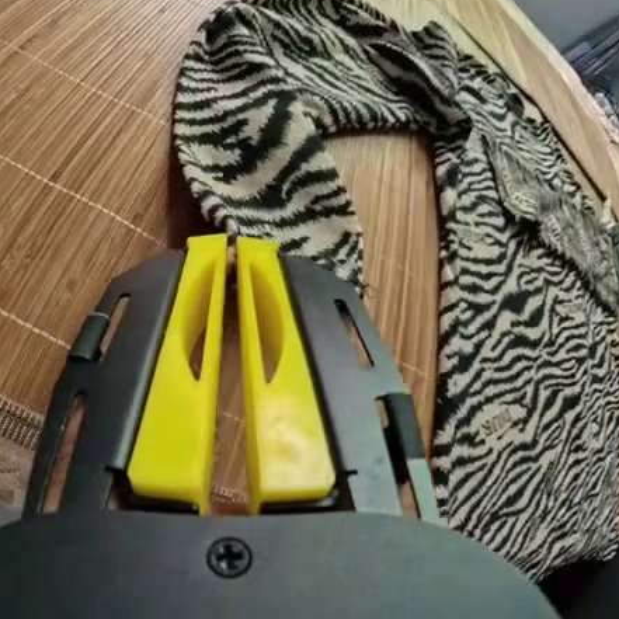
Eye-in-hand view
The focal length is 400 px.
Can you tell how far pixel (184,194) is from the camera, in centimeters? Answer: It's about 22.9 cm away.
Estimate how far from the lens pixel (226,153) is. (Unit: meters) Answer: Its depth is about 0.252 m.
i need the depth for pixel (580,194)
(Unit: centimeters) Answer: Its depth is about 79.5 cm.
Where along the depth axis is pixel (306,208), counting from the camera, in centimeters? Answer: It's roughly 27.8 cm from the lens.
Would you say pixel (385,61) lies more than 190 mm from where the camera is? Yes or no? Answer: yes
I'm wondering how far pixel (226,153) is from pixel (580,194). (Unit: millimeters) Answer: Best guess: 892 mm.
